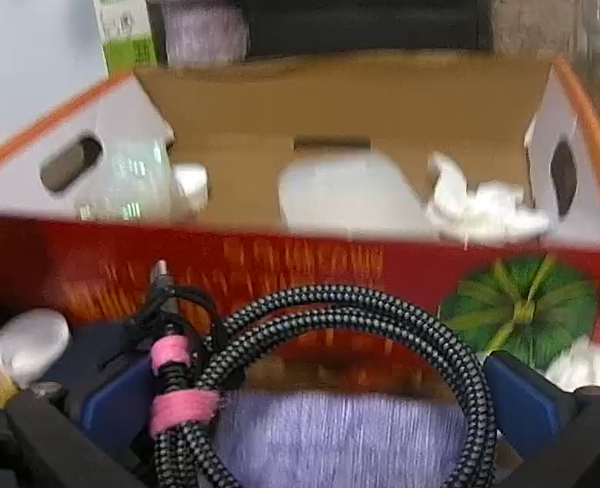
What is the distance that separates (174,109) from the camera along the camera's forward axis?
452mm

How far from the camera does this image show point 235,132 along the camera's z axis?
44.9 cm

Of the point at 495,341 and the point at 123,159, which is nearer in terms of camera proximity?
the point at 495,341

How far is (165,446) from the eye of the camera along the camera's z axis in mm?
114

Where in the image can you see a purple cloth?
(344, 445)

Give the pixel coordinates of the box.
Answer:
(290, 275)

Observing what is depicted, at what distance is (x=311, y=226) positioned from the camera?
0.264 meters

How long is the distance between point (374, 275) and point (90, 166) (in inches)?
10.15

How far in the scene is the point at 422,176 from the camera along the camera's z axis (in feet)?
1.228

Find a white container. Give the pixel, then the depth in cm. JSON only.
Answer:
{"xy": [344, 190], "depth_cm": 28.0}

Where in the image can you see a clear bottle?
(129, 183)

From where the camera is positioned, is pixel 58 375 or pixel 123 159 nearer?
pixel 58 375

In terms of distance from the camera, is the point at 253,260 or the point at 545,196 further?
the point at 545,196

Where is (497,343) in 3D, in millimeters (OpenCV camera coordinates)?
(74, 38, 205)

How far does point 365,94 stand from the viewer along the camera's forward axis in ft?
1.315

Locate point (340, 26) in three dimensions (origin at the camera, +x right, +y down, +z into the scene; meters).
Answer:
(0.043, -0.237, 0.595)

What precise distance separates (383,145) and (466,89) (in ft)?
0.248

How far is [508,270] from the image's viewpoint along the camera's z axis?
0.607ft

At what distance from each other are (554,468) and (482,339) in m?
0.142

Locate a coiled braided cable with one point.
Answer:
[344, 360]

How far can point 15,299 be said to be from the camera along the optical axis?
27.9 centimetres

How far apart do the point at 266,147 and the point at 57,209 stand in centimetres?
17.0
